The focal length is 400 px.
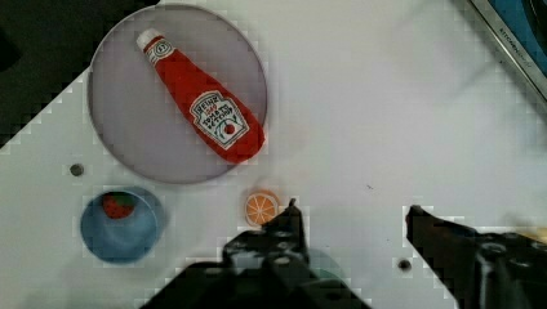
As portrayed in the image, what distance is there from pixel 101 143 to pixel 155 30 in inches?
6.99

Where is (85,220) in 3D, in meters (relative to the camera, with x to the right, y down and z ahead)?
(-0.260, 0.095, 0.537)

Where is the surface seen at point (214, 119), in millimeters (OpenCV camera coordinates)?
(-81, -39, 496)

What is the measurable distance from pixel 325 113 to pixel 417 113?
13.5cm

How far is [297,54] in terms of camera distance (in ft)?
1.906

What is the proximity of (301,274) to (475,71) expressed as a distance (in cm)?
58.8

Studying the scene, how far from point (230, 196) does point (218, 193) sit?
0.017 metres

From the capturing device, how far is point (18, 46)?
50.28 inches

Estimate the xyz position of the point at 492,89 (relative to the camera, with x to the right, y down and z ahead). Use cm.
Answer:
(31.5, -9.0, 59.3)

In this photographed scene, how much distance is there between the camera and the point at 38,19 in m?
1.288

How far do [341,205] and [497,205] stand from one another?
0.227 meters

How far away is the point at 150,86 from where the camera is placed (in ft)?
1.873

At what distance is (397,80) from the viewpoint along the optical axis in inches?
23.06

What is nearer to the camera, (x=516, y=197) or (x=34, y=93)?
(x=516, y=197)

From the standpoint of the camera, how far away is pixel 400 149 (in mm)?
580

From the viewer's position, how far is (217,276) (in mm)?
102

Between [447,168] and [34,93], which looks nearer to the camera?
[447,168]

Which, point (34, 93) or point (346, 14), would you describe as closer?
point (346, 14)

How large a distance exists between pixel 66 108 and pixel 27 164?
0.095m

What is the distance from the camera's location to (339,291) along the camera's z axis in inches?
3.45

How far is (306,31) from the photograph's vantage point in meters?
0.584
